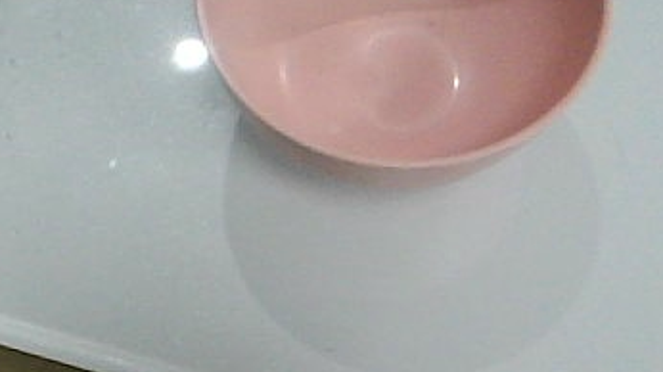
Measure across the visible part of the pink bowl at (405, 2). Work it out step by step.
Physical size ≈ 13.1 cm
Opposite edges: (198, 8), (606, 8)
Apparent size = 606 − 198 = 408 px
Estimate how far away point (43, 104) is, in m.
0.367
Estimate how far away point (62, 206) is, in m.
0.352
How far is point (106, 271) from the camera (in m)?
0.343
